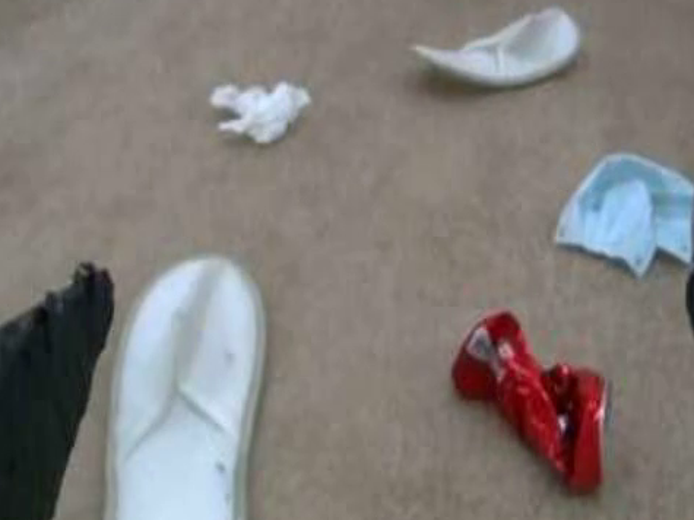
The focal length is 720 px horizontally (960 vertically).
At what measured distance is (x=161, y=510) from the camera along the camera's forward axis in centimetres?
42.7

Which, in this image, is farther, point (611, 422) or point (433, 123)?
point (433, 123)

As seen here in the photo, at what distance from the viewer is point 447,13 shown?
1075 mm

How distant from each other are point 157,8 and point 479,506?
0.824m

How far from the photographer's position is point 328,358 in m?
0.553

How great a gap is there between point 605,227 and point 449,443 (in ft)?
0.852

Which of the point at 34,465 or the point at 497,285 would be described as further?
the point at 497,285

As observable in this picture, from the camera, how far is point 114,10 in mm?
1062

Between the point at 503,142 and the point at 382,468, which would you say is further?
the point at 503,142

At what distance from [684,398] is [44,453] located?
525 millimetres

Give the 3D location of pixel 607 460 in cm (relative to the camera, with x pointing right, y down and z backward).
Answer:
(18.0, 10.4, -48.6)

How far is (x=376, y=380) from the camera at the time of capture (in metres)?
0.538

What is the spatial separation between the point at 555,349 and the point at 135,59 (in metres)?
0.638

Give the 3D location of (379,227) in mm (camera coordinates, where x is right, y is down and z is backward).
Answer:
(31, -23, -679)

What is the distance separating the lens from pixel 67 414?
10.8 cm

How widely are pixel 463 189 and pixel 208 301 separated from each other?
0.301 metres

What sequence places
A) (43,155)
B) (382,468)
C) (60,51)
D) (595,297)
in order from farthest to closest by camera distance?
(60,51), (43,155), (595,297), (382,468)

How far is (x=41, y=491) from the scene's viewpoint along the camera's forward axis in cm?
9.8

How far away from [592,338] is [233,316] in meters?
0.288

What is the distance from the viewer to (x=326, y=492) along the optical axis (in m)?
0.464

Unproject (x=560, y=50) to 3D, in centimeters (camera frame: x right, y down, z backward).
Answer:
(27.5, -20.2, -92.3)

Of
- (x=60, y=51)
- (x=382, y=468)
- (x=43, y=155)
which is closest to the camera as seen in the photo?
(x=382, y=468)

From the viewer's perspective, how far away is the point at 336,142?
2.616 feet
